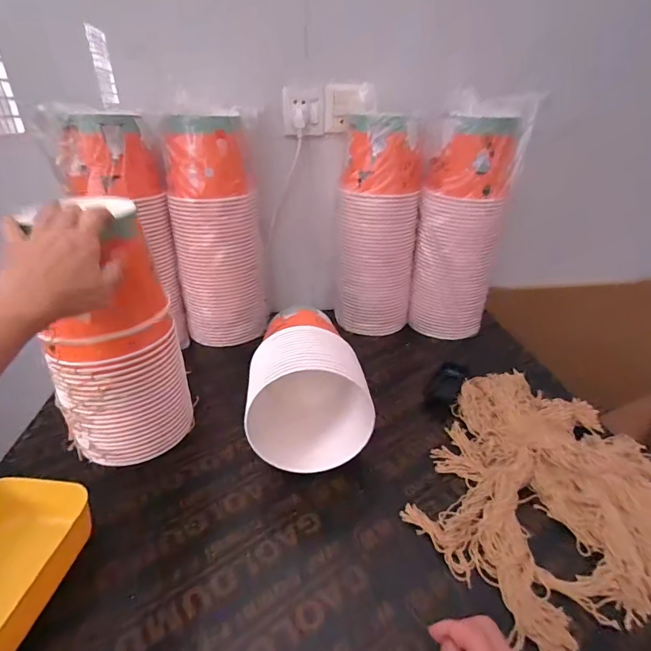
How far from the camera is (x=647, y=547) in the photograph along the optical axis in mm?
445

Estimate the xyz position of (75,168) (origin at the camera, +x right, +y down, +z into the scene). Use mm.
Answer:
(-425, -267, 679)

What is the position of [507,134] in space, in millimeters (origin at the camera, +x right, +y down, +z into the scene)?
(314, -331, 691)

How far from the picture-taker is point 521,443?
0.554 metres

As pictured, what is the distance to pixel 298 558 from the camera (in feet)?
1.495

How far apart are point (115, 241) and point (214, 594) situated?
15.50 inches

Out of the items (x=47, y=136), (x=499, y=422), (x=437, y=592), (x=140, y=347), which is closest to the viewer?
(x=437, y=592)

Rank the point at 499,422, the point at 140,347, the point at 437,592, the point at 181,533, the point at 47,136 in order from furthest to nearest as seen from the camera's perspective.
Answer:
the point at 47,136 > the point at 499,422 > the point at 140,347 > the point at 181,533 > the point at 437,592

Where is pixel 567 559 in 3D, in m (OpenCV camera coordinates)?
(0.284, 0.275, 0.469)

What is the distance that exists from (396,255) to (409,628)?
24.51 inches

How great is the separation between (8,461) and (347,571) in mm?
505

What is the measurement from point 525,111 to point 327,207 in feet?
1.425

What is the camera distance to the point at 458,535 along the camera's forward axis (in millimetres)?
469

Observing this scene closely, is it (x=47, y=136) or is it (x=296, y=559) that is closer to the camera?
(x=296, y=559)

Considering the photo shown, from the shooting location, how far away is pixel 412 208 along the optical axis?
0.801 m

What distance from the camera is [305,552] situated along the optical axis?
18.24 inches

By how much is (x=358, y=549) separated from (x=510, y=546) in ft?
0.572

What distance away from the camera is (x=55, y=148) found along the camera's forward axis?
67.2cm

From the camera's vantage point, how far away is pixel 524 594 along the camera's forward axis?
41.5 centimetres

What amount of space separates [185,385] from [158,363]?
0.309ft

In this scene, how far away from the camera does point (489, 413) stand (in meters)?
0.617

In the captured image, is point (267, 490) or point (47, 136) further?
point (47, 136)
